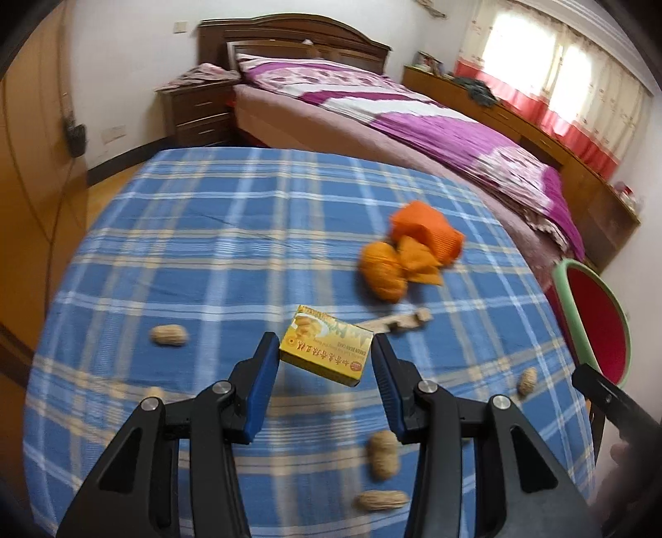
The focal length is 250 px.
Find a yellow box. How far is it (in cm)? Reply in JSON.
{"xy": [327, 350], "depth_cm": 11.3}
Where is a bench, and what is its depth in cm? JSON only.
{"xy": [207, 232], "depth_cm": 22.0}
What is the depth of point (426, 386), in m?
0.072
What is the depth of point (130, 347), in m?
0.137
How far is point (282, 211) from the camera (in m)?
0.257
